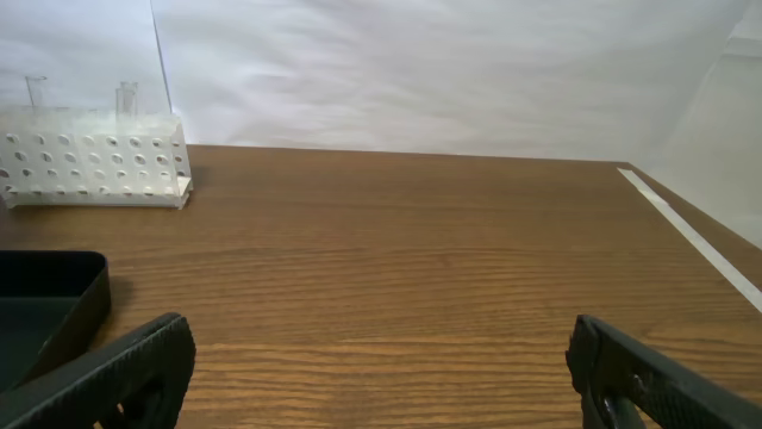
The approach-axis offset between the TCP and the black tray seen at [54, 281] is 172 millimetres.
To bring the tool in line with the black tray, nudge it left.
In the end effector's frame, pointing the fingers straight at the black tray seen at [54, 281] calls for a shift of 266 millimetres to the left and 119 millimetres down.
